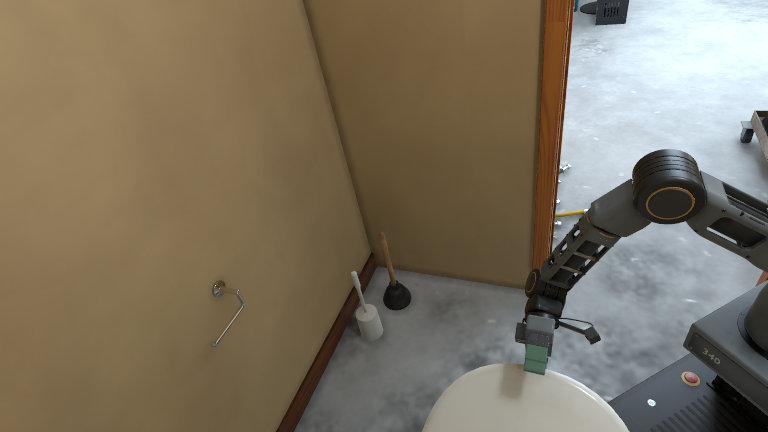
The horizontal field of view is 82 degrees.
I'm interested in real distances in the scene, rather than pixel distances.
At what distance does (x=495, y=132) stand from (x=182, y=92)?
995 mm

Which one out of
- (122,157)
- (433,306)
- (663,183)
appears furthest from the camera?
(433,306)

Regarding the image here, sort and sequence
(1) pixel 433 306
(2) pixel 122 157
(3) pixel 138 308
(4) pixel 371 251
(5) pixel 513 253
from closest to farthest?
1. (2) pixel 122 157
2. (3) pixel 138 308
3. (5) pixel 513 253
4. (1) pixel 433 306
5. (4) pixel 371 251

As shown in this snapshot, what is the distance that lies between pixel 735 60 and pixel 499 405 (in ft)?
12.033

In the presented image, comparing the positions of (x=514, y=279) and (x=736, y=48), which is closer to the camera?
(x=514, y=279)

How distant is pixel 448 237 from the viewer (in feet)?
6.404

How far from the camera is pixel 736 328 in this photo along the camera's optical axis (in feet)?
2.850

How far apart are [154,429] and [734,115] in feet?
11.157

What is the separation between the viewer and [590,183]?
2478 mm

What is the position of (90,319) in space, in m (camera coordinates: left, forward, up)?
(0.607, 0.910, -0.214)

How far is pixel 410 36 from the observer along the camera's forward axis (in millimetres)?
1421

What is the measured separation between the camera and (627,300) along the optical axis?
6.096 ft

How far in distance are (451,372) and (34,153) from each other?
1.504m

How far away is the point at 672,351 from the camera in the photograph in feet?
5.432

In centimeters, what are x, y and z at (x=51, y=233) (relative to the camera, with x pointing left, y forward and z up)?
(62.3, 82.4, -3.3)

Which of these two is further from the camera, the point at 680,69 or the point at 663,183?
the point at 680,69

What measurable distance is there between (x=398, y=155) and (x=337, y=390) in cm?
97.7

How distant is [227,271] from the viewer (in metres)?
1.271

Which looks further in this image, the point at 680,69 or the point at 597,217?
the point at 680,69

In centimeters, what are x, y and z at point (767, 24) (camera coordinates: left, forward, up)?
(-315.3, 361.7, 157.5)

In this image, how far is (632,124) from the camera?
112.31 inches

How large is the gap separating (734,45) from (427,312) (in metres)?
3.418

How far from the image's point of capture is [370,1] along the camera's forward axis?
139.4cm
